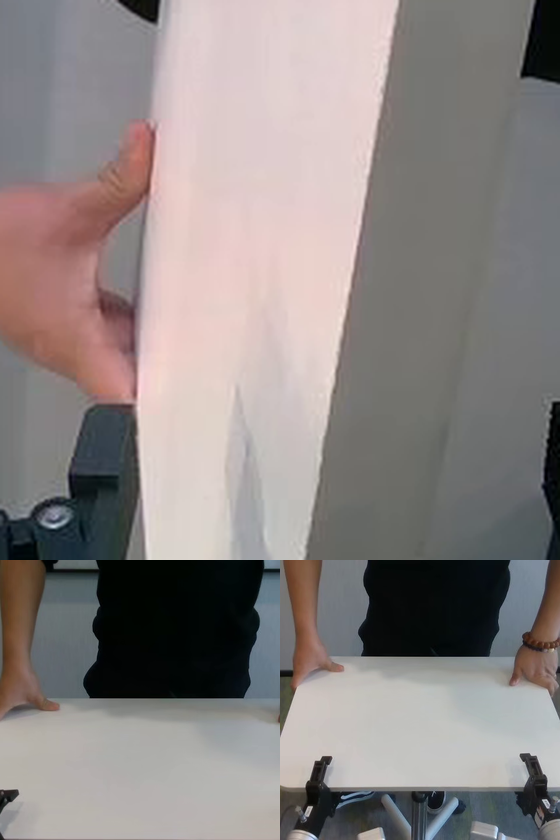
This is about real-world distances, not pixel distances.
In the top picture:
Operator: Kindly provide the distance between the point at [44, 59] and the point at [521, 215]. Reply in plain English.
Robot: roughly 0.75 m
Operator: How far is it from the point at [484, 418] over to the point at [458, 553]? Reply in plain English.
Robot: They're about 0.25 m apart.
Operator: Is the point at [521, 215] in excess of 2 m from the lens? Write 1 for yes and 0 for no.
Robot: 0
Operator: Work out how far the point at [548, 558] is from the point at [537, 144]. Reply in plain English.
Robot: Roughly 0.73 m in a straight line.
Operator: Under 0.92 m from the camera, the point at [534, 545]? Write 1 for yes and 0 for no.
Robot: 0
